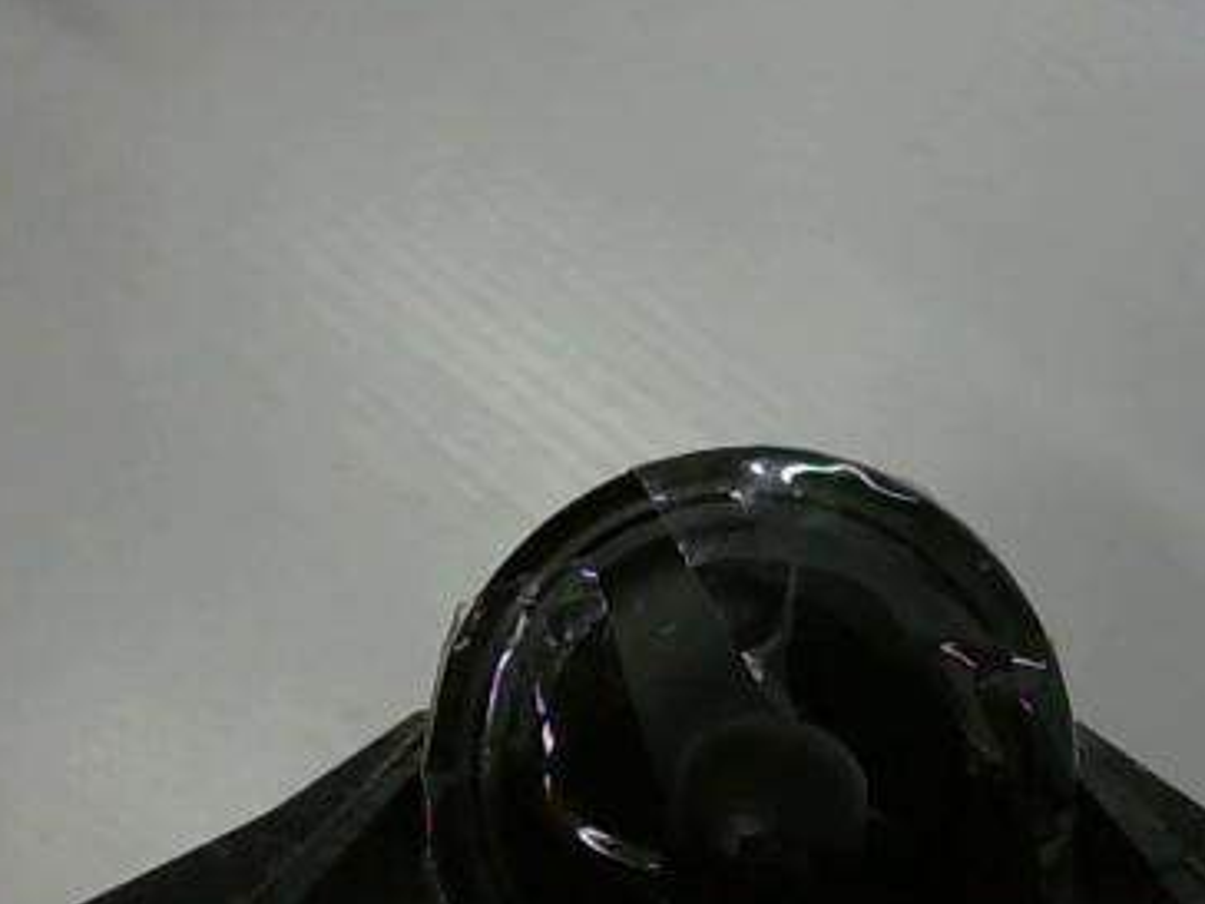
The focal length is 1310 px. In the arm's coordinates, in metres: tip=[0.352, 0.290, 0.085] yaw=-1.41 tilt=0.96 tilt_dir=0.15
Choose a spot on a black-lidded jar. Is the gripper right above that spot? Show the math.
Black-lidded jar: at (749, 766)
Where the gripper would land: (743, 744)
Offset right in the picture ≈ 0.001 m
Offset up in the picture ≈ 0.000 m
Picture right, in the arm's axes = (cos(yaw), sin(yaw)) = (cos(-1.41), sin(-1.41)) = (0.160, -0.987)
Picture up, in the arm's axes = (-sin(yaw), cos(yaw)) = (0.987, 0.160)
Move = offset right × picture right + offset up × picture up = 0.001 × (0.160, -0.987) + 0.000 × (0.987, 0.160) = (0.000, -0.001) m
Goal = tip + move = (0.352, 0.290) + (0.000, -0.001) = (0.352, 0.289) m
Length of the move = √(0.000² + (-0.001)²) = 0.001 m
Lined up (within 0.02 m)? 0.001 < 0.02, so yes
